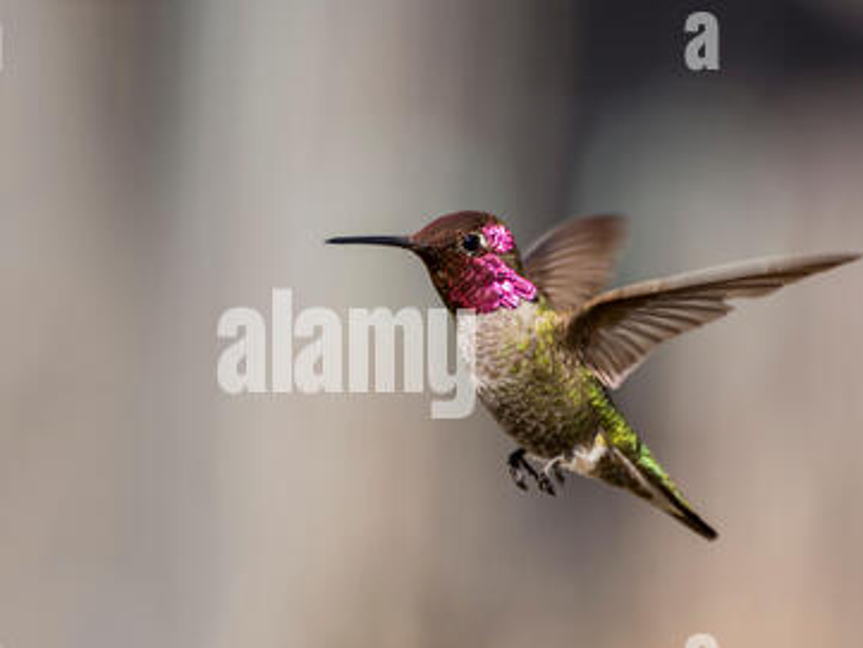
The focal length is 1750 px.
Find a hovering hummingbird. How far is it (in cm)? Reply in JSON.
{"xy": [577, 340], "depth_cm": 35.3}
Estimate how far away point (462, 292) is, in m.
0.321
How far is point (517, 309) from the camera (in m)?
0.336
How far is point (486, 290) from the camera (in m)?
0.327
